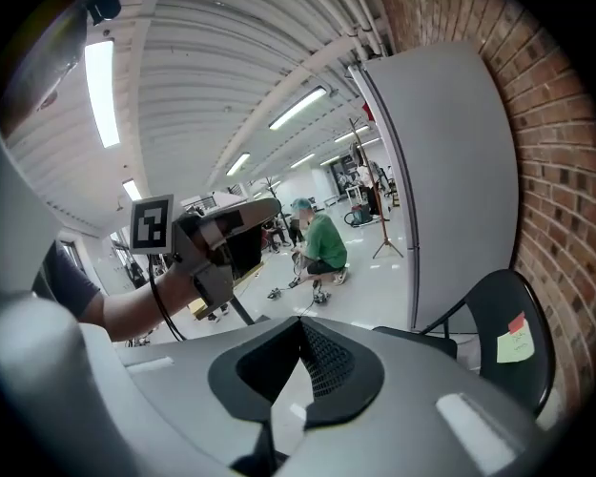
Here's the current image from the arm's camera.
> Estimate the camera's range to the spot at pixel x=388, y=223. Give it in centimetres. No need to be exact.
around 263 centimetres
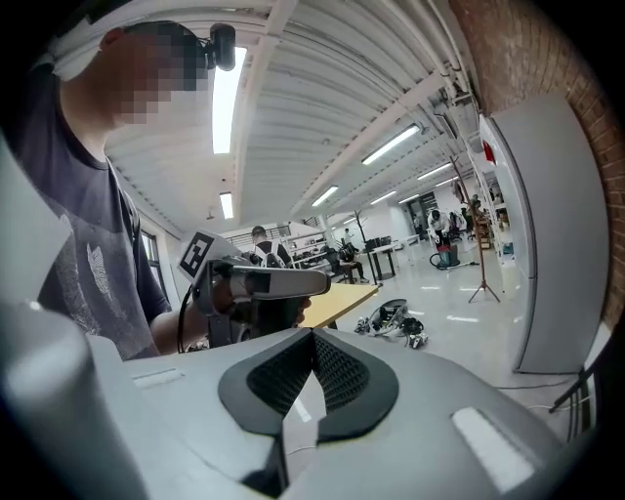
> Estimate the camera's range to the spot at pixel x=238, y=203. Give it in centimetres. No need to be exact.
around 289 centimetres
